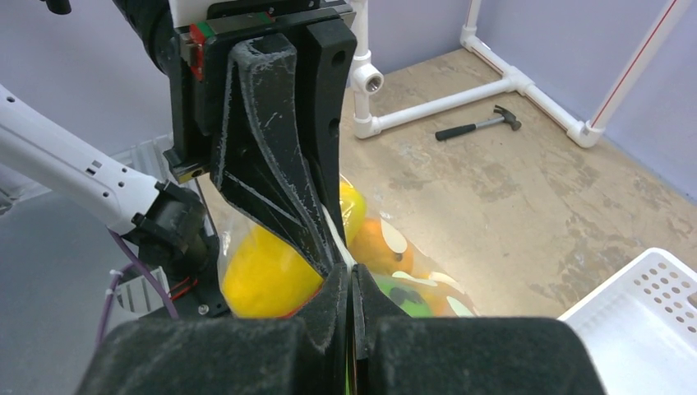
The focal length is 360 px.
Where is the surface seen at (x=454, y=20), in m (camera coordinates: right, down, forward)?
(0.230, -0.419, 0.817)

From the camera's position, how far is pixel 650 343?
17.76 inches

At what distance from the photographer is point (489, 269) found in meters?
0.52

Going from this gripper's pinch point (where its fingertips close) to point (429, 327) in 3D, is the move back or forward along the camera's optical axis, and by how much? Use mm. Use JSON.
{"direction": "back", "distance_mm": 114}

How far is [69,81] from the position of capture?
21.54 inches

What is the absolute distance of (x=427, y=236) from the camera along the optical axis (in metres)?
0.55

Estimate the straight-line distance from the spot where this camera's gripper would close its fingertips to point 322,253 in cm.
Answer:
3.4

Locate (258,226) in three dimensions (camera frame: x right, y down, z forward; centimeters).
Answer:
(-6.3, 1.6, 23.4)

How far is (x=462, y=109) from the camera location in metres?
0.72

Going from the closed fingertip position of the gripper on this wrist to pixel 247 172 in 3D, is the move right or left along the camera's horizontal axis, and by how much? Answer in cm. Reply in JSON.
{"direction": "left", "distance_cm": 5.2}

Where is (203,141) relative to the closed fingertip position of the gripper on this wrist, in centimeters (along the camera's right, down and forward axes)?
(-7.3, -5.6, 2.8)

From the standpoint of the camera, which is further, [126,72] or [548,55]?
[548,55]

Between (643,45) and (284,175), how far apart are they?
23.44 inches

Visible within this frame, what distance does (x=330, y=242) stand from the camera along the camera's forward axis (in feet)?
0.59

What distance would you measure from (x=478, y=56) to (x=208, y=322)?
926mm

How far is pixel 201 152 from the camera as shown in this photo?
183 millimetres

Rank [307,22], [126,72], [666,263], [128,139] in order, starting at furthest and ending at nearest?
[128,139] → [126,72] → [666,263] → [307,22]

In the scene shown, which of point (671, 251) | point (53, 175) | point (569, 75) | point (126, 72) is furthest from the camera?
point (569, 75)

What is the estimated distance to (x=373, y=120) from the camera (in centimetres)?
65.7

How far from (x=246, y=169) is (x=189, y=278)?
0.39 metres

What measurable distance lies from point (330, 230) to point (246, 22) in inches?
3.84

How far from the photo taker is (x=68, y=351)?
455 millimetres

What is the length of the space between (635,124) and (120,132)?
3.084 ft

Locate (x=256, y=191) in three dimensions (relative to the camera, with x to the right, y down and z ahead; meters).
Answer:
(-0.049, -0.005, 0.179)

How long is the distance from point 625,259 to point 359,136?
0.47m

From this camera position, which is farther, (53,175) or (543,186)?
(543,186)
